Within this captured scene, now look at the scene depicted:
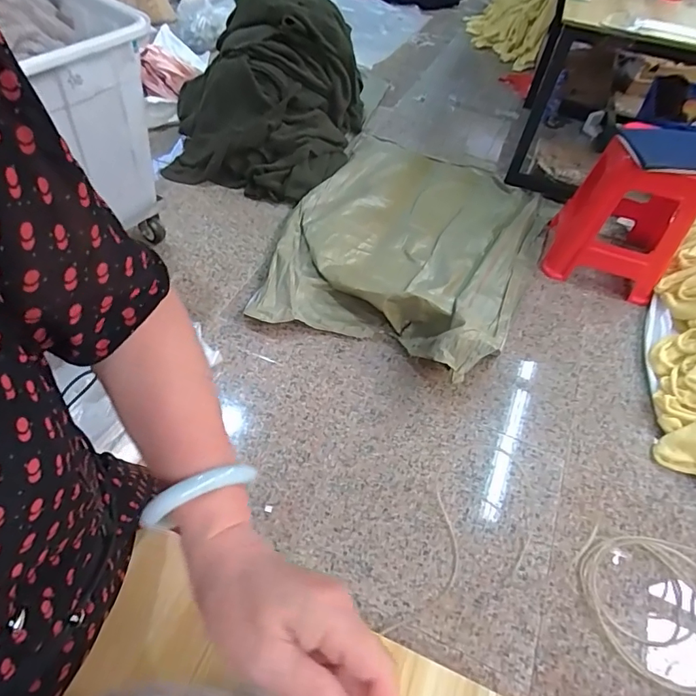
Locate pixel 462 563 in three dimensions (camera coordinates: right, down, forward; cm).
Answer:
(28.5, 53.9, 119.2)

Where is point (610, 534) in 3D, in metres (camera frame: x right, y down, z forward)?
(0.693, 0.491, 1.268)

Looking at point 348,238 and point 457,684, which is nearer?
point 457,684

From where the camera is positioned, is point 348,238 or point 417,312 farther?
point 348,238

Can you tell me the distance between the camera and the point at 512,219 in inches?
78.91

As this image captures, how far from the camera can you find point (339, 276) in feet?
5.534

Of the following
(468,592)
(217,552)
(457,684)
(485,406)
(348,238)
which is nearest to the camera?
(217,552)

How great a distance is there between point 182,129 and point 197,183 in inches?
14.62

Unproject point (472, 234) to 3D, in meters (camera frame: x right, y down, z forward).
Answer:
(0.503, -0.463, 1.918)

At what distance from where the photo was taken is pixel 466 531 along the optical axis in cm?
124.3

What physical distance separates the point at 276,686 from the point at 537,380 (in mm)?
1507

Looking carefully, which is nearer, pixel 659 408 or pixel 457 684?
pixel 457 684

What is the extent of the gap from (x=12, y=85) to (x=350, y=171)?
2.100m

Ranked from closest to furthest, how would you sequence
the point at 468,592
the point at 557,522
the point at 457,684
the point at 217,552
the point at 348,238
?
the point at 217,552 → the point at 457,684 → the point at 468,592 → the point at 557,522 → the point at 348,238

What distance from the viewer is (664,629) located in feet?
3.734

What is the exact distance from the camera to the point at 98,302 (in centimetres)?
25.8

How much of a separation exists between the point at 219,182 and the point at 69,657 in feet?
6.537

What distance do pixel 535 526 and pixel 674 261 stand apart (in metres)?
1.176

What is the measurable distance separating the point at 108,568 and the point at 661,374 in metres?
1.704

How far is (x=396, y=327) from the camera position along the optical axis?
5.227 ft

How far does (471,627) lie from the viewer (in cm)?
111.6

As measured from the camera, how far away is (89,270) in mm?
245

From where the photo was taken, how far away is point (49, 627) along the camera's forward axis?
0.291 metres
